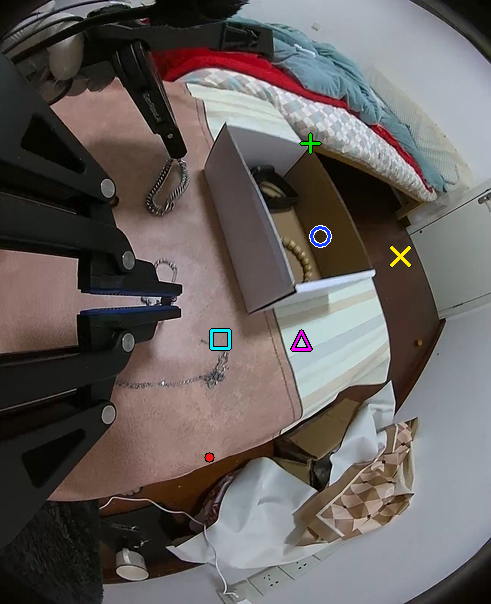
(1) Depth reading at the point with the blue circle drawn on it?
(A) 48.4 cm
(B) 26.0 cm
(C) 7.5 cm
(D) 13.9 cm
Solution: (B)
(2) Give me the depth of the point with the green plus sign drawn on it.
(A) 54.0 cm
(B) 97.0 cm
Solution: (A)
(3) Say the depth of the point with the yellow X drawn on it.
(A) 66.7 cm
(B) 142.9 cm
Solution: (B)
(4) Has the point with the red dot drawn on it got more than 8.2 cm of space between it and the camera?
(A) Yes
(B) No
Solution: (A)
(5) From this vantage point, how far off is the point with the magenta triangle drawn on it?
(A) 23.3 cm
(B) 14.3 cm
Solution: (A)
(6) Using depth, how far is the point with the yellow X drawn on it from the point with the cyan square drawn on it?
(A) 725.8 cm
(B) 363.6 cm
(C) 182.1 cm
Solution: (C)
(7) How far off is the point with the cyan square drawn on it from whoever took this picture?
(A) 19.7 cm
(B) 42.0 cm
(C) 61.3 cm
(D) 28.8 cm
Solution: (A)
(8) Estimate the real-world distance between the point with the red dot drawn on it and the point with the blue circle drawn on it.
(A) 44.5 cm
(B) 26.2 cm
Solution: (B)
